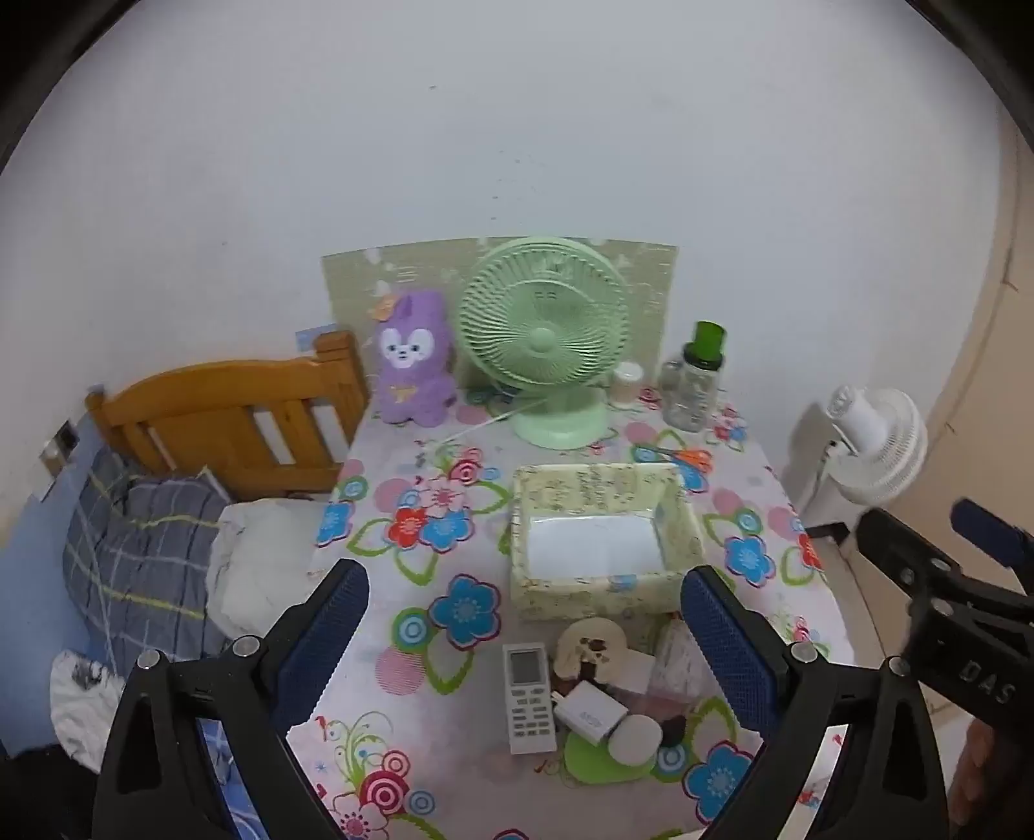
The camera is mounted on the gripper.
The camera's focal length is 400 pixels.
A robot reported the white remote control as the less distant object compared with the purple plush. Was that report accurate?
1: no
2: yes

2

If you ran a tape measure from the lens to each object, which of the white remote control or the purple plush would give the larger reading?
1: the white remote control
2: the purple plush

2

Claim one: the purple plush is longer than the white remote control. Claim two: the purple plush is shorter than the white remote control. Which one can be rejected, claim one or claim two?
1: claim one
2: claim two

2

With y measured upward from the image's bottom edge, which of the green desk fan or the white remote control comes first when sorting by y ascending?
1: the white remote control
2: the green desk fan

1

